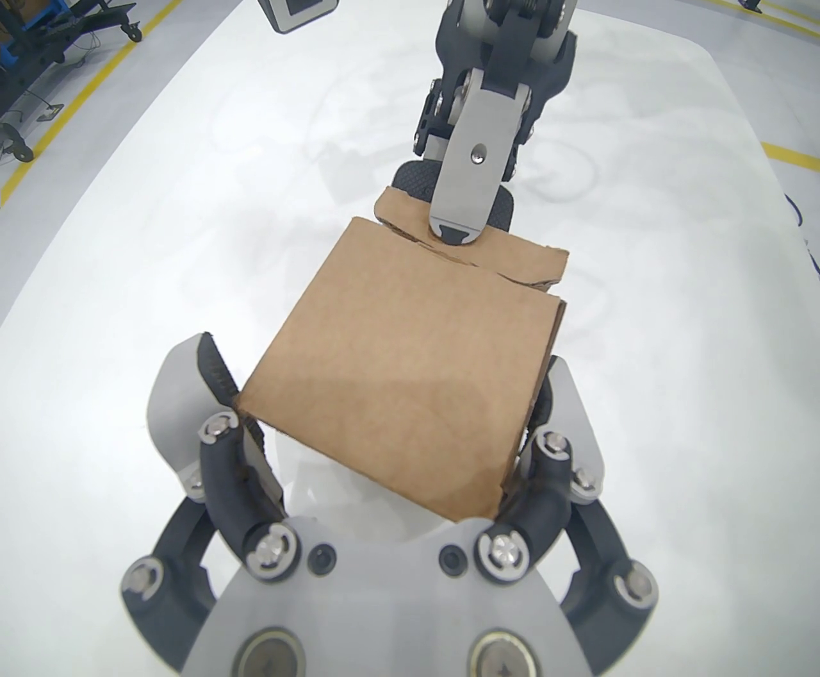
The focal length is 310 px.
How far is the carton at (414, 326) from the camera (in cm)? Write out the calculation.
Physical size ≈ 8.9 cm
Edges: (361, 473), (445, 244)
Size in pixels = √((445 - 361)² + (473 - 244)²) = 244 px
Distance = focal length × physical size / size in pixels = 310 × 8.9 / 244 = 11.3 cm
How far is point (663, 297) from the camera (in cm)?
19.4
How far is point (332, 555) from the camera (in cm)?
5.8
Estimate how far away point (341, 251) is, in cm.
12.0
